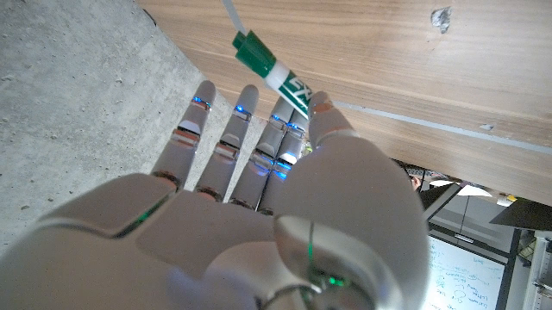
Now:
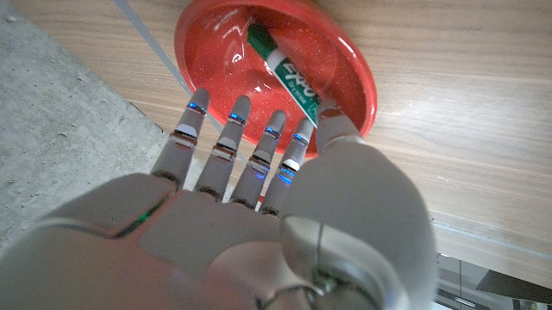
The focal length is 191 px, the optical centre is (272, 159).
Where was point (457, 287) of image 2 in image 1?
[458, 226]
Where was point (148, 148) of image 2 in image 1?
[141, 46]
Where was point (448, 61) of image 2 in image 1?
out of view
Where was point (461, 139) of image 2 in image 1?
out of view
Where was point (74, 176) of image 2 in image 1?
[52, 64]
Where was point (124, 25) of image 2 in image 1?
out of view
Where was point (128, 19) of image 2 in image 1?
out of view
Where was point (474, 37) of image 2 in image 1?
out of view
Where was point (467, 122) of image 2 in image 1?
out of view
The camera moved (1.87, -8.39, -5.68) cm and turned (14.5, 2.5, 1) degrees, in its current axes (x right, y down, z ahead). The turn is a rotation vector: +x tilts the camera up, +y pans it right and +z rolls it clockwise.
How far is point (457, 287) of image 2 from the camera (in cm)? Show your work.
Match in image 1: (458, 226)
Lens distortion: small, but non-square pixels can throw off triangulation
Estimated depth: about 184.7 cm
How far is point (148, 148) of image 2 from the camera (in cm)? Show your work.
Match in image 1: (141, 46)
Lens distortion: small, but non-square pixels can throw off triangulation
Estimated depth: about 49.0 cm
